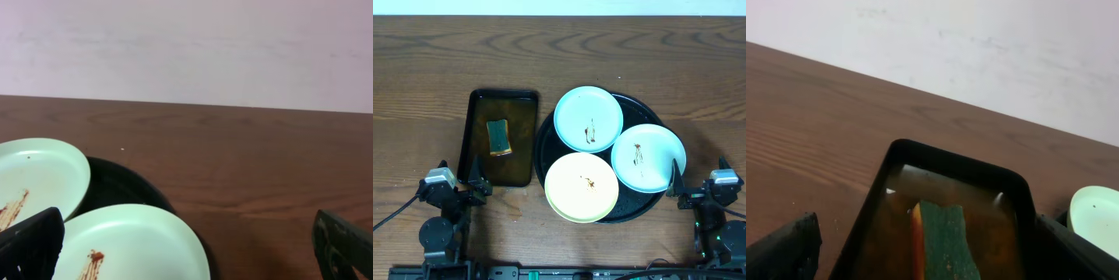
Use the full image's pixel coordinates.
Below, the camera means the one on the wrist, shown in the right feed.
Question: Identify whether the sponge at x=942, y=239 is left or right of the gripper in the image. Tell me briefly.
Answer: To grasp the sponge at x=942, y=239, the jaws have to slide right.

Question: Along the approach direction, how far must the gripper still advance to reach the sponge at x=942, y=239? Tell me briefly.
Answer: The approach depth from the fingertips to the sponge at x=942, y=239 is about 4.5 in.

